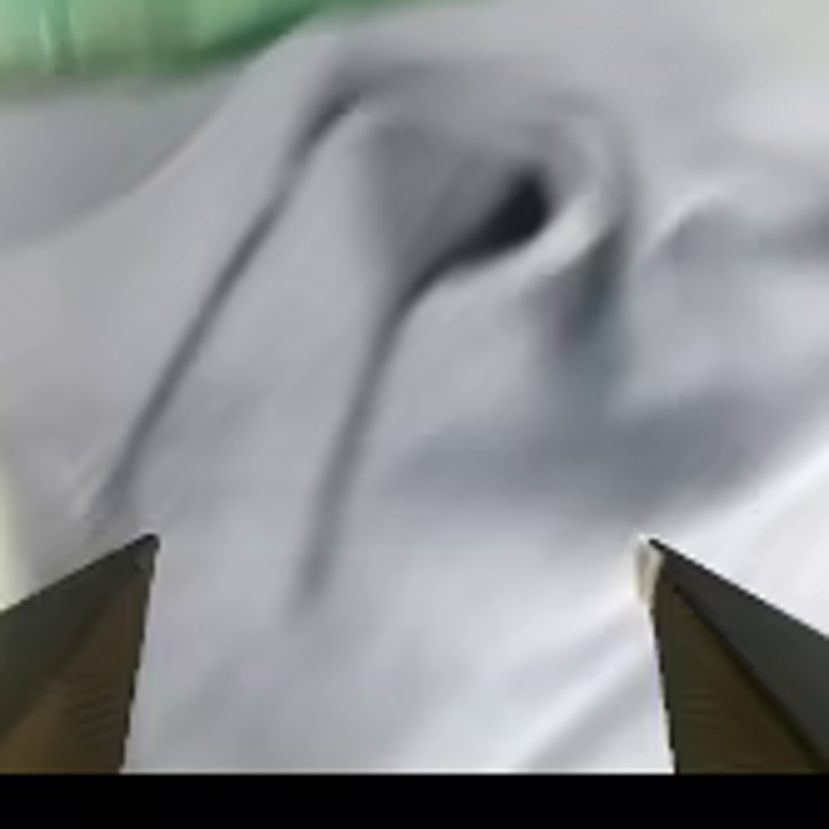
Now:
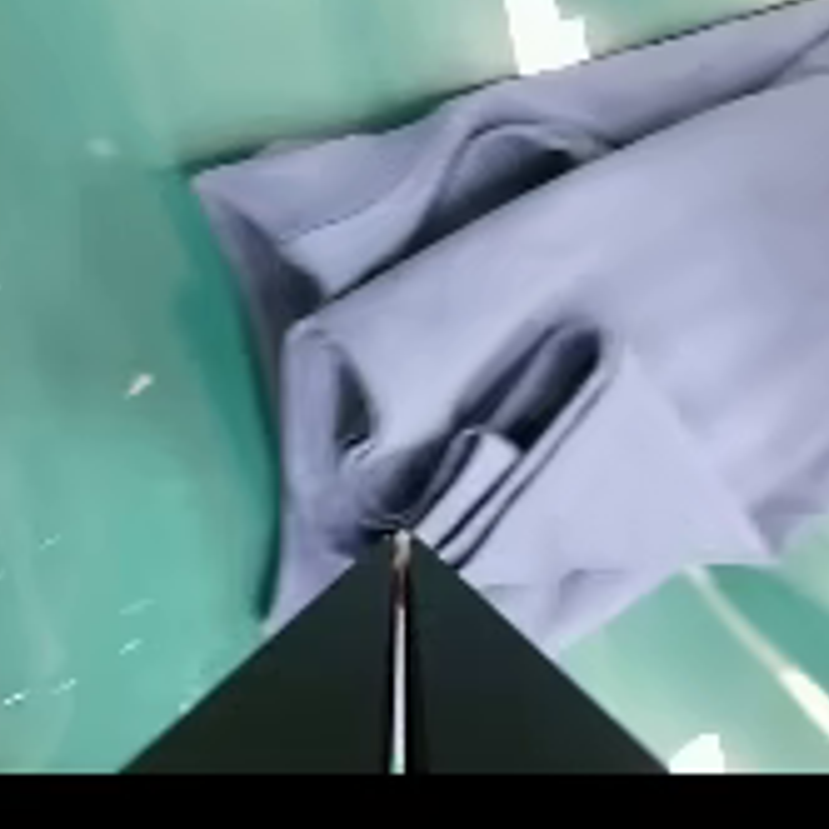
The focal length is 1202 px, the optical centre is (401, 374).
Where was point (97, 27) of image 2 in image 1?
out of view
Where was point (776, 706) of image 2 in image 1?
out of view
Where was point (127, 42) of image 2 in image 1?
out of view
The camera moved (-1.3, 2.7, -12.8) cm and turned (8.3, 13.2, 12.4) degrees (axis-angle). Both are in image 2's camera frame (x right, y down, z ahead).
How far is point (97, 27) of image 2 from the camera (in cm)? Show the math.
Match in image 1: out of view, so can't triangulate
Estimated depth ≈ 30.6 cm
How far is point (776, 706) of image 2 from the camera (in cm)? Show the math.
Match in image 1: out of view, so can't triangulate
Estimated depth ≈ 48.4 cm
